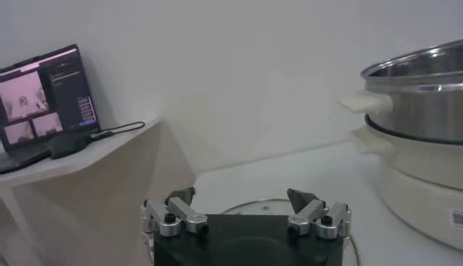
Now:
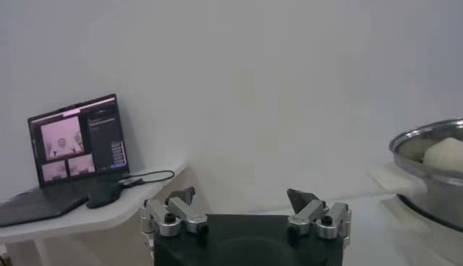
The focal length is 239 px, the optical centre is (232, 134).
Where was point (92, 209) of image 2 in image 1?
[56, 159]
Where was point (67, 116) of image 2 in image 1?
[25, 72]
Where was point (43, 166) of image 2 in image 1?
[6, 128]
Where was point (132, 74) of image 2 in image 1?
[94, 21]
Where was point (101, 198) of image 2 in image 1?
[64, 147]
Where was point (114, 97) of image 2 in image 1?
[76, 48]
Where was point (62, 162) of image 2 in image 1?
[26, 122]
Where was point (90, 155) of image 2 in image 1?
[55, 114]
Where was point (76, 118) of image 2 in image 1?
[35, 73]
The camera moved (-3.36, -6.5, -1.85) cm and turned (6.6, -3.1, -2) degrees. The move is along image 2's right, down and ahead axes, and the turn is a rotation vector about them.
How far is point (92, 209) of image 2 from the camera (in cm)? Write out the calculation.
In image 1: (56, 159)
Lens distortion: small
Corrected for the turn = (56, 159) rotated by (-6.6, 3.1, 2) degrees = (71, 180)
Parallax in y = 180 - 209 = -29 px
Pixels from centre = 180 - 134 = 46 px
Depth = (focal length · move down - pixels from centre · move ahead) / parallax = (239 · (-6.5) - 46 · (-1.85)) / (-29) = (-1553.5 - (-85.1)) / (-29) = -1468.4 / (-29) = 50.6 cm
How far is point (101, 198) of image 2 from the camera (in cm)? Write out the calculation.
In image 1: (64, 147)
Lens distortion: small
Corrected for the turn = (64, 147) rotated by (-6.6, 3.1, 2) degrees = (80, 168)
Parallax in y = 168 - 198 = -30 px
Pixels from centre = 168 - 134 = 34 px
Depth = (focal length · move down - pixels from centre · move ahead) / parallax = (239 · (-6.5) - 34 · (-1.85)) / (-30) = (-1553.5 - (-62.9)) / (-30) = -1490.6 / (-30) = 49.7 cm
